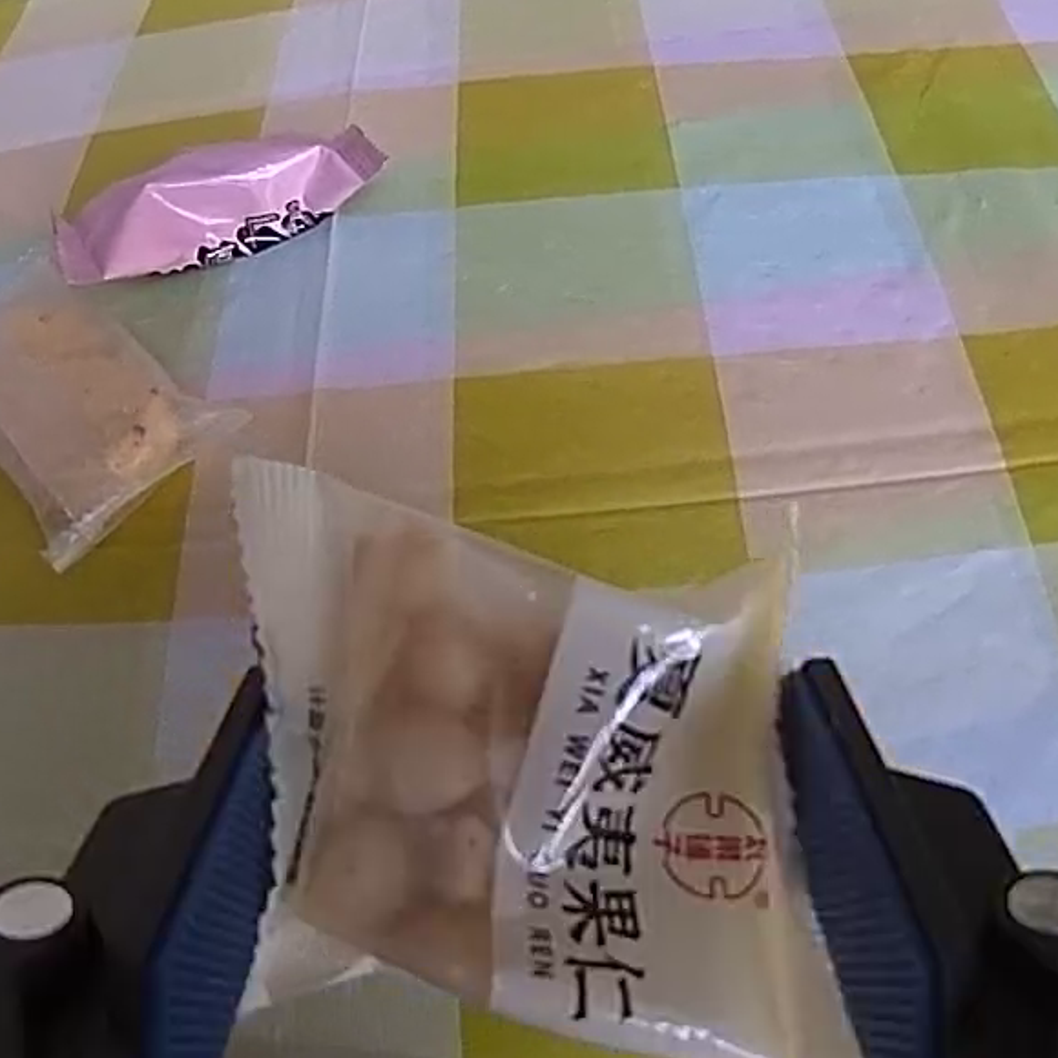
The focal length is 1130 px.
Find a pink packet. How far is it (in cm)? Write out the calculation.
Location: (230, 199)
Edge pixels: (204, 146), (230, 258)
Span in pixels = sqrt((230 - 204)^2 + (258 - 146)^2) = 115 px
Actual span ≈ 2.9 cm
Depth = focal length * actual span / span in pixels = 1130 * 2.9 / 115 = 28.5 cm
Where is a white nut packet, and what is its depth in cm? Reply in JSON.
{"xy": [533, 799], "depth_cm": 11.0}
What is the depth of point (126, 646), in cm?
21.0
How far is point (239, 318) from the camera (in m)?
0.263
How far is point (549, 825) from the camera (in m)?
0.108
